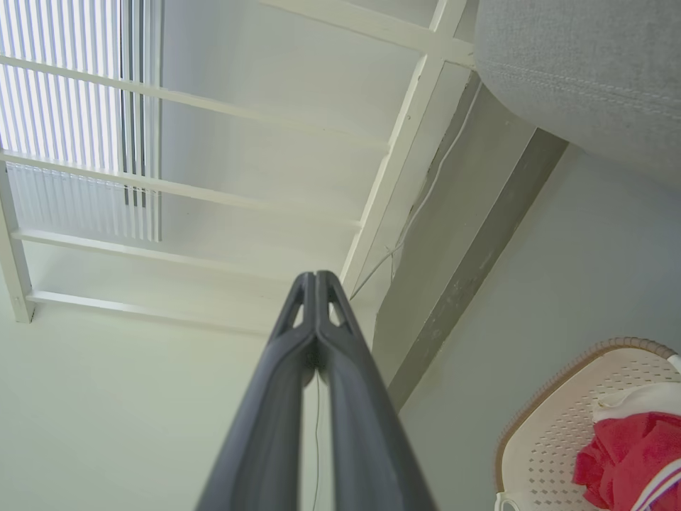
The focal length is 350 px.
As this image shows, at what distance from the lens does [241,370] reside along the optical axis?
100.4cm

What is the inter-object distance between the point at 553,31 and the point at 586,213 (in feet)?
1.391

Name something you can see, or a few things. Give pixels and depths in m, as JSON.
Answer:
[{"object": "basket", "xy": [560, 419], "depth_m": 0.441}]

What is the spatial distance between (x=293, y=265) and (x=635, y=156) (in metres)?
0.979

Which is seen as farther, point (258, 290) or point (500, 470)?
point (258, 290)

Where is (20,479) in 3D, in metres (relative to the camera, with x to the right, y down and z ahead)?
(-0.824, 0.582, 0.776)

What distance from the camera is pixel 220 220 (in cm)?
103.4

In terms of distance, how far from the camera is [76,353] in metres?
0.895

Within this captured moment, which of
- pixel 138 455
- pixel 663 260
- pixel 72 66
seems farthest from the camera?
pixel 138 455

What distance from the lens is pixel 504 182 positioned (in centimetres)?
67.0

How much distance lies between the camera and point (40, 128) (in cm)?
72.5

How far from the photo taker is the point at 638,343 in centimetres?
33.8

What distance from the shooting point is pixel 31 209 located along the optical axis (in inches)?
34.80

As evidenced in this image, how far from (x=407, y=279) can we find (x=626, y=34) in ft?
2.661

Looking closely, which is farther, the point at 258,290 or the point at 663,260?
the point at 258,290

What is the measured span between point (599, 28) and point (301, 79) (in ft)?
2.572

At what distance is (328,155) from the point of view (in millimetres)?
993

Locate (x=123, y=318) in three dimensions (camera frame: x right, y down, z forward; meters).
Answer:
(-0.636, 0.185, 0.948)
